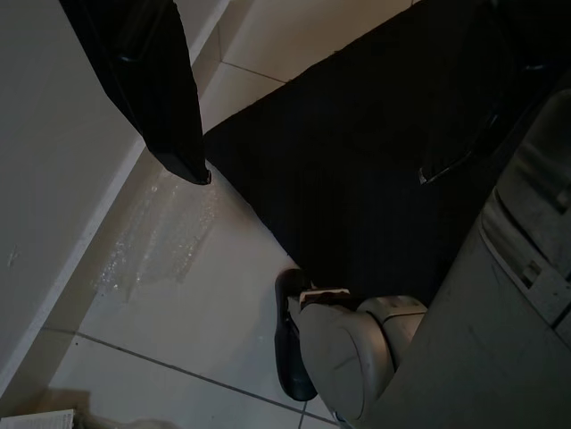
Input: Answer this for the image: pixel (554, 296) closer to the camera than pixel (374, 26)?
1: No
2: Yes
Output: 2
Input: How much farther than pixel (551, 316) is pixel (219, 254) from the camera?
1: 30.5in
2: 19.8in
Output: 2
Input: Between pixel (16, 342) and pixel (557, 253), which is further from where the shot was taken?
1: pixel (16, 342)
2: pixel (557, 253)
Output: 1
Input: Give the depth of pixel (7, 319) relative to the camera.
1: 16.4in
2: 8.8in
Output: 1
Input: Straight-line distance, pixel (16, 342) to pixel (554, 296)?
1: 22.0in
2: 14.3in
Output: 1
